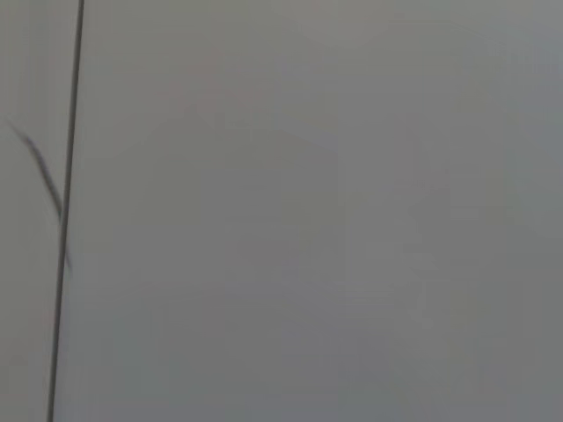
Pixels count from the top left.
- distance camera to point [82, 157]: 31.0 centimetres
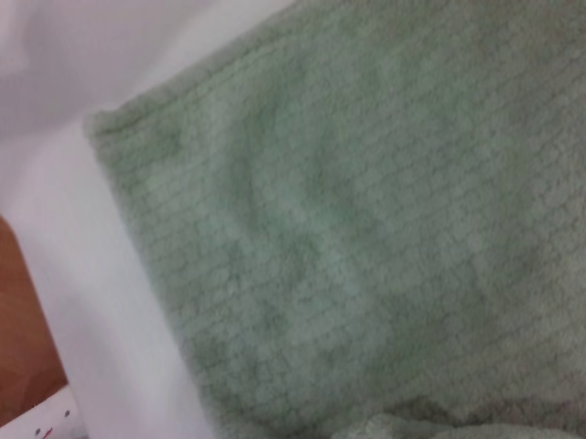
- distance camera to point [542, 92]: 25.0 centimetres
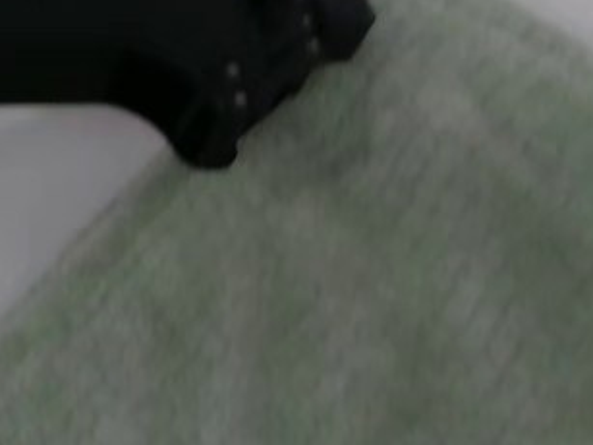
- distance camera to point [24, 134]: 37.9 centimetres
